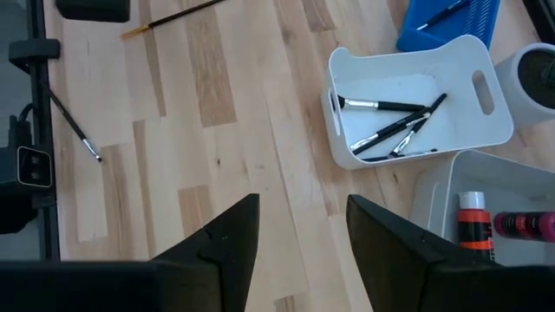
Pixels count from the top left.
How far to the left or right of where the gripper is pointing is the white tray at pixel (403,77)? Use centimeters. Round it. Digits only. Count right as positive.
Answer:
+17
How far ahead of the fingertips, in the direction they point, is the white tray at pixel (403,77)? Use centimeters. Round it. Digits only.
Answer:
32
